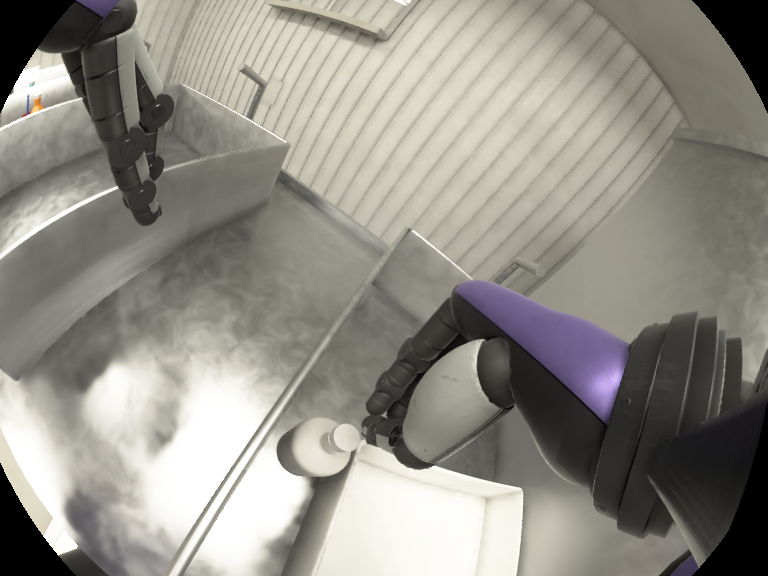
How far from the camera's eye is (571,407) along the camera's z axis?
0.211 ft

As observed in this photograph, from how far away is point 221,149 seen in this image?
73.2cm

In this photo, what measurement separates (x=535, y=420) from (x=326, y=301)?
646 mm

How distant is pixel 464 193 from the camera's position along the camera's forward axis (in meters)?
1.88

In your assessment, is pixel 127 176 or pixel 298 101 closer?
pixel 127 176

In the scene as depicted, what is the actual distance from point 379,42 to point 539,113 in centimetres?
137.2

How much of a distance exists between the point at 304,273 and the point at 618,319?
95.1 centimetres

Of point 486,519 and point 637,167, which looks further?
point 637,167

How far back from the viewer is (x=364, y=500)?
38.0 centimetres

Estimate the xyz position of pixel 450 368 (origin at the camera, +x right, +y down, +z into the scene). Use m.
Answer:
(0.035, 0.042, 0.126)

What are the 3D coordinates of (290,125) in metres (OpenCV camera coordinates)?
(-0.883, -1.534, 1.948)

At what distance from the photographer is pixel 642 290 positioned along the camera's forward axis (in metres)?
0.47

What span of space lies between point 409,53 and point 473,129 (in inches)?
31.96

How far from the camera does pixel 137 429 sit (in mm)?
236

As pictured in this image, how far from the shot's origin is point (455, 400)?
0.384ft

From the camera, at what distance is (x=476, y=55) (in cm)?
124.1

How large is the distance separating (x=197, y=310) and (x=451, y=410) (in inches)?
21.76

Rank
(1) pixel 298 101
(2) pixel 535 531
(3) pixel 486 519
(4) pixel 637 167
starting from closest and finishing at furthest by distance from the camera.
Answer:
(2) pixel 535 531, (3) pixel 486 519, (4) pixel 637 167, (1) pixel 298 101

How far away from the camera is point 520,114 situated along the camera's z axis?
139.5 centimetres

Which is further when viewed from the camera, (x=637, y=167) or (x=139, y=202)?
(x=637, y=167)

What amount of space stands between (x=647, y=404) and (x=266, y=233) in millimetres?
833

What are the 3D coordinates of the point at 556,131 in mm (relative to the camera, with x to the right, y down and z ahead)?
(1308, -1187, 1356)

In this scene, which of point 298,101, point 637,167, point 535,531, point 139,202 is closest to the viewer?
point 139,202
